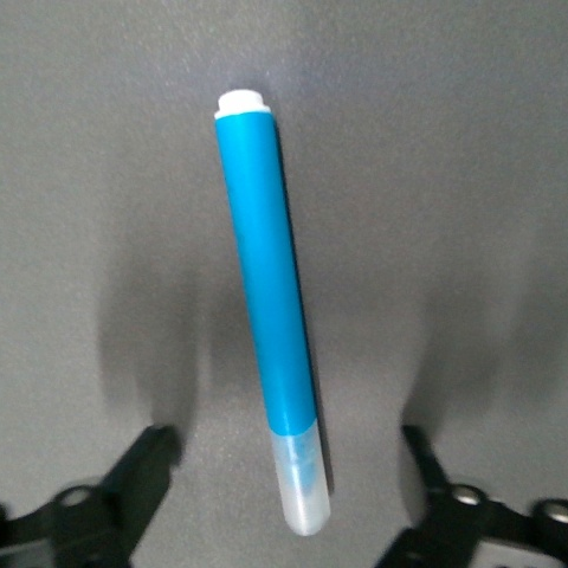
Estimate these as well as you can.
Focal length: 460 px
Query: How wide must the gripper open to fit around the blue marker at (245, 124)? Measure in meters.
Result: 0.014 meters.
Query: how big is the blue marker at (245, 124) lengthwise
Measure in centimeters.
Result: 13.3 centimeters.
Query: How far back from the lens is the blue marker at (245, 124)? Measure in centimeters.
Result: 11.3 centimeters.
